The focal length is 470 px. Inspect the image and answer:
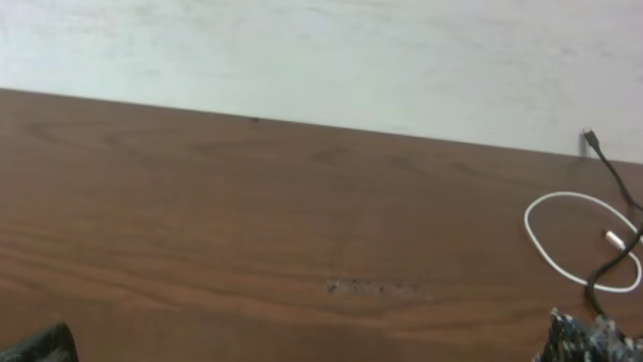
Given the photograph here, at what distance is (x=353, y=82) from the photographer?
0.596m

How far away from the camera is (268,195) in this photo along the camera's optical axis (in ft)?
1.505

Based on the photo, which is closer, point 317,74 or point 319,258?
point 319,258

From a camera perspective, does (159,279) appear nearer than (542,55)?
Yes

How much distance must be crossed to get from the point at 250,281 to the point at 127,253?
0.331 feet

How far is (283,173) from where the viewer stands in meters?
0.500

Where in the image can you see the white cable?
(616, 240)

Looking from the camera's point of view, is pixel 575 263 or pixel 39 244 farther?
pixel 575 263

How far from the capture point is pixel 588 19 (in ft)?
1.824

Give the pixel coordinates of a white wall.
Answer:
[304,19]

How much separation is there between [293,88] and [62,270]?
36.0 cm

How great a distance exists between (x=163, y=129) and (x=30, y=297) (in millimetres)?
287

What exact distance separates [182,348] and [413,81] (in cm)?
43.2

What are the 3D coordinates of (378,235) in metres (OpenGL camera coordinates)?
(0.051, -0.049, -0.422)

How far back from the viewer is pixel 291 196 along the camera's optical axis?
0.461 metres

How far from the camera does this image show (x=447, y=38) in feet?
1.865

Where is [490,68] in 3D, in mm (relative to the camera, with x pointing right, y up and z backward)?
(205, 136, -584)

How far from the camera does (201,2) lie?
1.817ft

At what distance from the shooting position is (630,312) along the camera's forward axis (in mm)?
373
